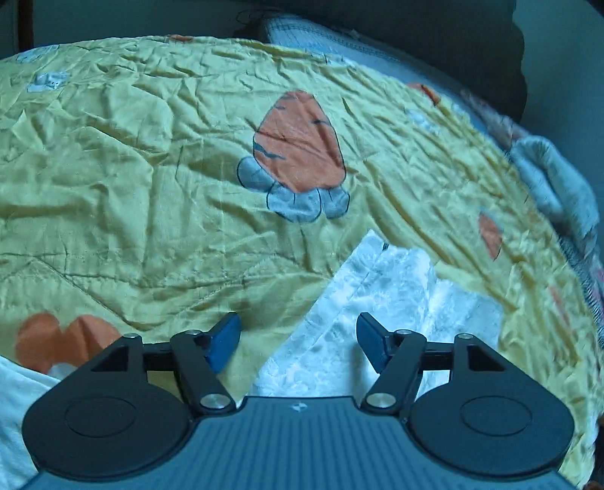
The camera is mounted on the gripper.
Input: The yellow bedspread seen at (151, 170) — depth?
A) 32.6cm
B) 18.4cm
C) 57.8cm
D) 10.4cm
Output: B) 18.4cm
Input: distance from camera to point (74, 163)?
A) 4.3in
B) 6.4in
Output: B) 6.4in
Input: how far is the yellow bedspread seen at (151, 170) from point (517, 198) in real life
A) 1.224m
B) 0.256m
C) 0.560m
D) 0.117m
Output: C) 0.560m
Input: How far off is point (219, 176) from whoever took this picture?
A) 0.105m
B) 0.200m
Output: B) 0.200m
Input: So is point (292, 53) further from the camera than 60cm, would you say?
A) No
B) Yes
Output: A) No
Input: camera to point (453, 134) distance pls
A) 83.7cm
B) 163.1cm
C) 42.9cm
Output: C) 42.9cm
